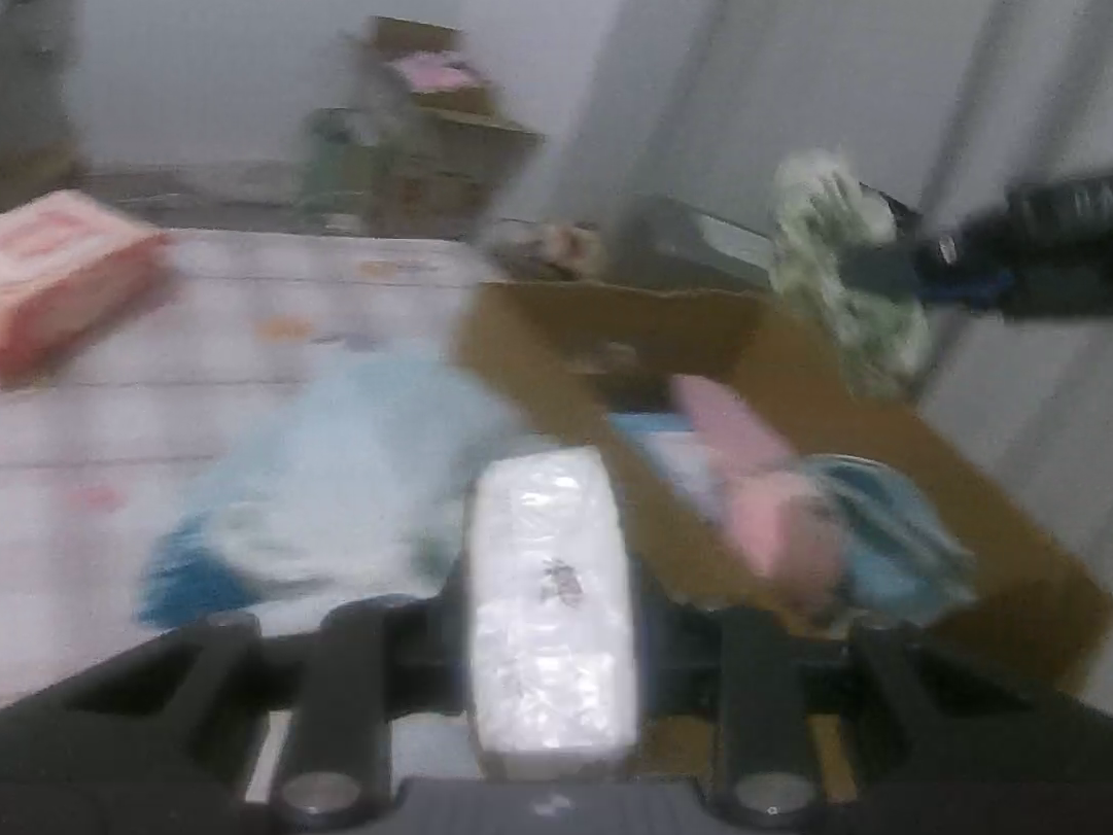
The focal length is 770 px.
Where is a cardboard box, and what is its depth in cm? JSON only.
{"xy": [1025, 604], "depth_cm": 40.9}
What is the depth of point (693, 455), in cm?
49.3
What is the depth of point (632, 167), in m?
1.80
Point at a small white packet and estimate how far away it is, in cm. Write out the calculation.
Pixel: (551, 599)
Opposite edges: (469, 618), (632, 611)
Span in the image = √((632 - 469)² + (618 - 611)²) = 163 px
Actual span ≈ 2.1 cm
Depth = focal length × actual span / span in the image = 770 × 2.1 / 163 = 9.9 cm
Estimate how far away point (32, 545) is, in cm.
29.9
